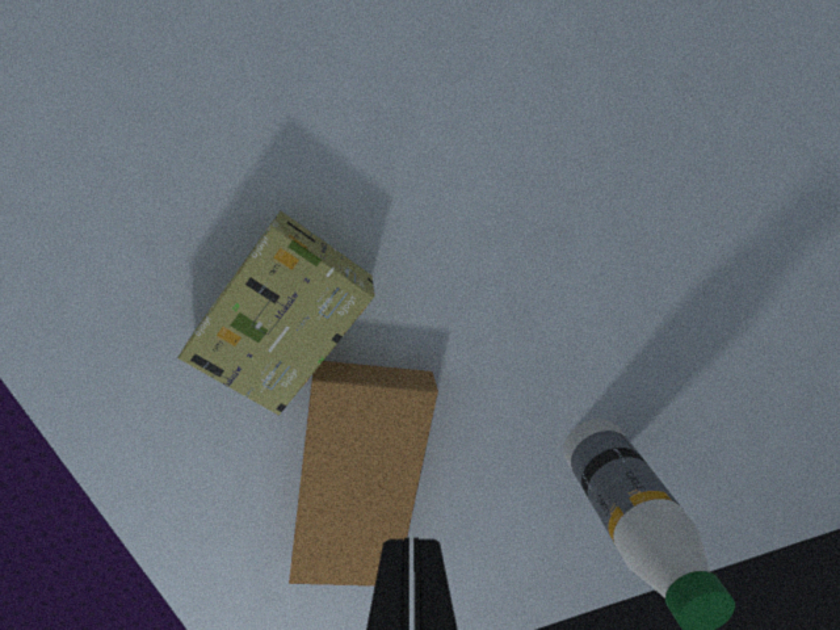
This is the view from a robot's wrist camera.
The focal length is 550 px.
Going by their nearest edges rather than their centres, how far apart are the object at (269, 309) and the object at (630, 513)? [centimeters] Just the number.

19.0

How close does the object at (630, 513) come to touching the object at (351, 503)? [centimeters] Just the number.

10.9

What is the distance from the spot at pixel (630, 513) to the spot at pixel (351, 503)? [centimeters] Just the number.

17.7

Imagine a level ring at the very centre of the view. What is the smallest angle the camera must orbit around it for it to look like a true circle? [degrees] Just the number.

24

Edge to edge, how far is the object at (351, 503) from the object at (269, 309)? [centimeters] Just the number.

0.5

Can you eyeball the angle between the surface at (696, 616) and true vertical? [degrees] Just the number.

90

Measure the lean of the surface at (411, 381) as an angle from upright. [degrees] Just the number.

0

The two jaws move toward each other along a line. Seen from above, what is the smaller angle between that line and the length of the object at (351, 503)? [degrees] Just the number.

80

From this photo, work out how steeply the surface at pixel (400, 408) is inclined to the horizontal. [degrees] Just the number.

0

